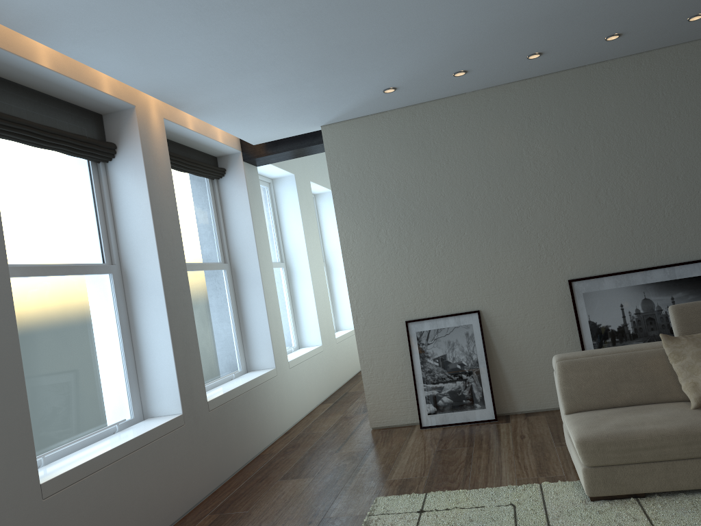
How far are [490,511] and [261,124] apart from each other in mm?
3793

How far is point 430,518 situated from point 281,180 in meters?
5.59

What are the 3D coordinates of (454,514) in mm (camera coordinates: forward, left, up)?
(3479, -594, -1442)

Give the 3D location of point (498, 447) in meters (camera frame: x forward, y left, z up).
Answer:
(4.65, -1.13, -1.41)

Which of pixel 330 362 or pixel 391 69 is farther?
pixel 330 362

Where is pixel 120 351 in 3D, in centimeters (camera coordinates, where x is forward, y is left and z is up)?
(443, 168, -65)

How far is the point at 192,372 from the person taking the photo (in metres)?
4.71

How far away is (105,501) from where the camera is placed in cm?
351

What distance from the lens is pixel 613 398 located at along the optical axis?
3788 millimetres

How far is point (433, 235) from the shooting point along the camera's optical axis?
18.8 ft

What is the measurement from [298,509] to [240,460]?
1.37 metres

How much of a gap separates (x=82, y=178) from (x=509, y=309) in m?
3.74

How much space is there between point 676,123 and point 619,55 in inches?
29.9

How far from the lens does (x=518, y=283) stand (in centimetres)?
554

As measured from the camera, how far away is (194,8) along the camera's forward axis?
127 inches

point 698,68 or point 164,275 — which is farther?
point 698,68

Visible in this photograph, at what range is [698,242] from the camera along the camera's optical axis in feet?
17.1

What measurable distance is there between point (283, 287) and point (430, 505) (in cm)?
470

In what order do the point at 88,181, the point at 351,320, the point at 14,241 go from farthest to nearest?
the point at 351,320 > the point at 88,181 > the point at 14,241

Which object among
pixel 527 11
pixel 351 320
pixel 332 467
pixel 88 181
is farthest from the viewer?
pixel 351 320

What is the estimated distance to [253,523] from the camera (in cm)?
391

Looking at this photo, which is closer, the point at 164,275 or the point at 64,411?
the point at 64,411

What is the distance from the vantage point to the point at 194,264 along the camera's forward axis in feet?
18.8
